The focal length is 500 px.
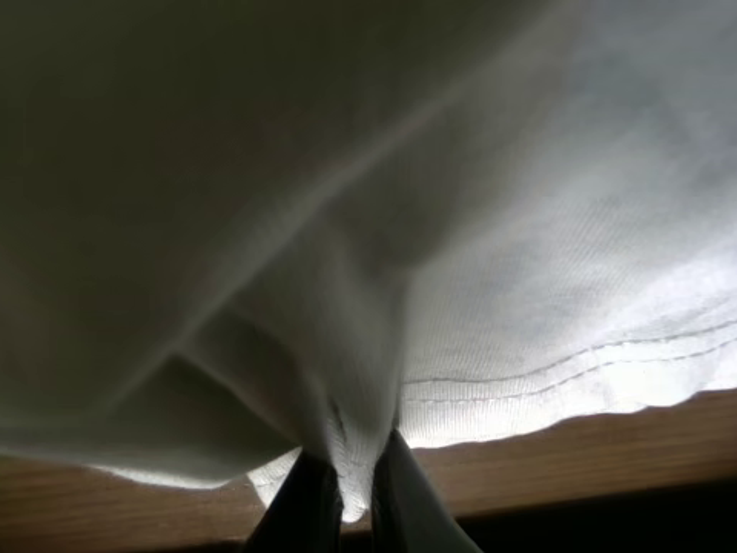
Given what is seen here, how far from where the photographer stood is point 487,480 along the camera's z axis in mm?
134

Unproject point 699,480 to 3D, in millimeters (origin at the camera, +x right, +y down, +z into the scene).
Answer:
(102, 63, 156)

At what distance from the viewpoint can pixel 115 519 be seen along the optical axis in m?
0.12

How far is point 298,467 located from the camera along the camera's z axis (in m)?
0.07

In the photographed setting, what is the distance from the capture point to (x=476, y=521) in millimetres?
148

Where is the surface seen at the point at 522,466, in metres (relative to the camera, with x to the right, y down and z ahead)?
(0.041, 0.050, 0.132)

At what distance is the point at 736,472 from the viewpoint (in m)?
0.15

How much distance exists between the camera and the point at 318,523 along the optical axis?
60 millimetres

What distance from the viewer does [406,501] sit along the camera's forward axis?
64mm

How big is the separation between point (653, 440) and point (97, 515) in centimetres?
14.2

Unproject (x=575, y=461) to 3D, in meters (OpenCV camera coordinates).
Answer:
(0.055, 0.050, 0.135)

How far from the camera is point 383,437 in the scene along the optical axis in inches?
4.03

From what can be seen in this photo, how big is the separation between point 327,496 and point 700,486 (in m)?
0.15

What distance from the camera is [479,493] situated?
138 mm
